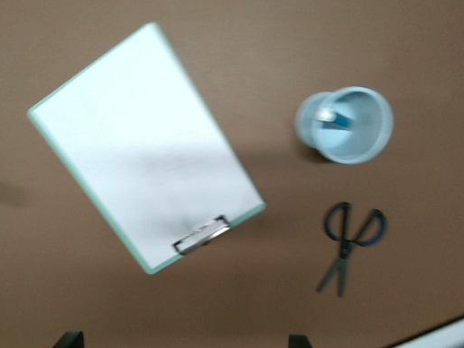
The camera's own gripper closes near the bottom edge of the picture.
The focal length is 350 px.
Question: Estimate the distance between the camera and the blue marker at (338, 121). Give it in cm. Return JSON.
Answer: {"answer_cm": 46.9}

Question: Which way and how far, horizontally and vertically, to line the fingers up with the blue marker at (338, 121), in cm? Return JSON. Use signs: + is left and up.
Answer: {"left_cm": -18.5, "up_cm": 15.2}

